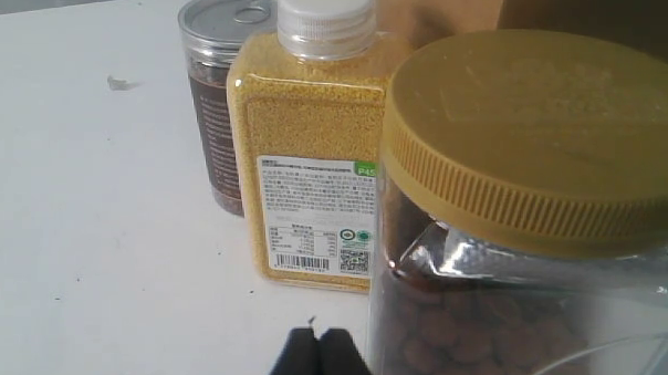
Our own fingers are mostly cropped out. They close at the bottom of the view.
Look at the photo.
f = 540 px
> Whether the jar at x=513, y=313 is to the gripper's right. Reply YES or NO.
YES.
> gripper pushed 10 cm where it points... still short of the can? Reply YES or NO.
YES.
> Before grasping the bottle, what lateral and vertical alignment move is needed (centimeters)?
Left by 0.3 cm, up by 0.8 cm.
